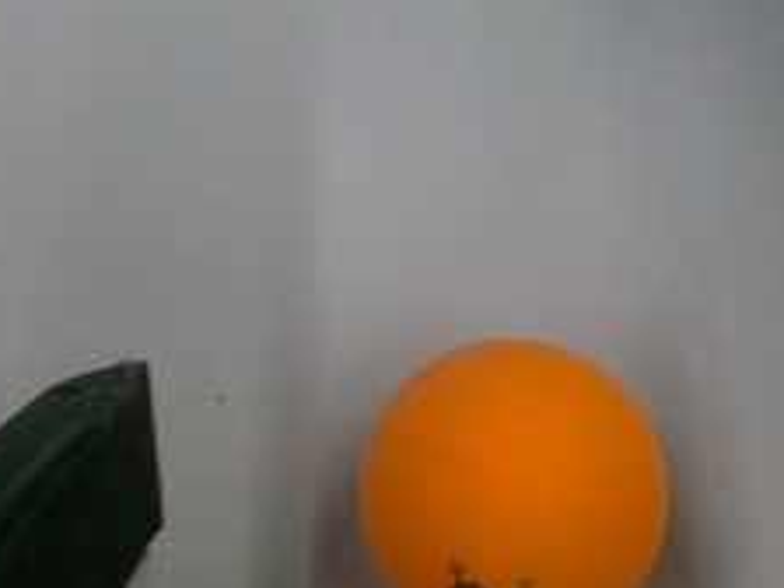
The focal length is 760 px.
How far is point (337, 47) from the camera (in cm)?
15.2
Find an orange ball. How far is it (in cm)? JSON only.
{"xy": [516, 495], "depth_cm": 8.7}
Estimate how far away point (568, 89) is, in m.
0.144
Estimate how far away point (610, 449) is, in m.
0.090
